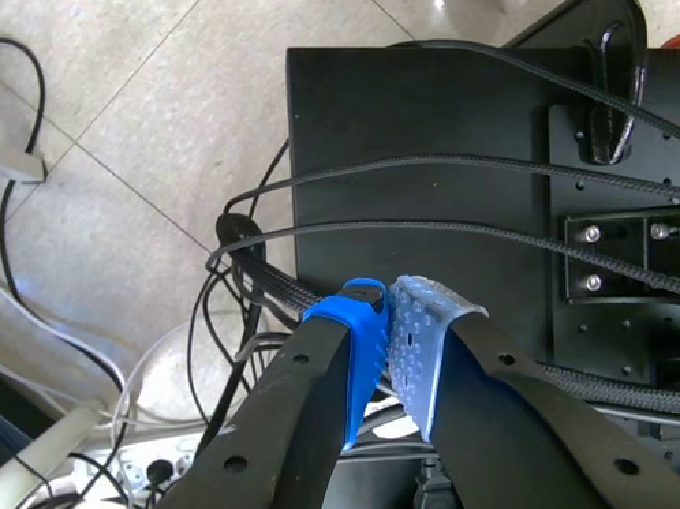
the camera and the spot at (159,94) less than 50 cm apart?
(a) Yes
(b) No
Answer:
b
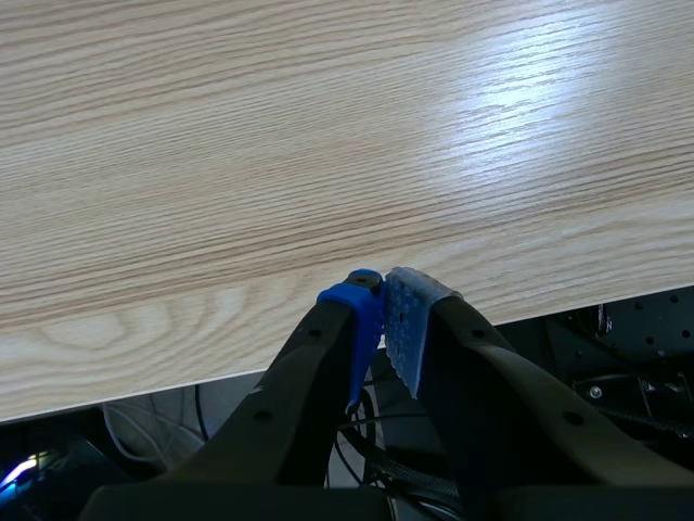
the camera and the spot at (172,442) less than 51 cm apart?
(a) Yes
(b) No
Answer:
b
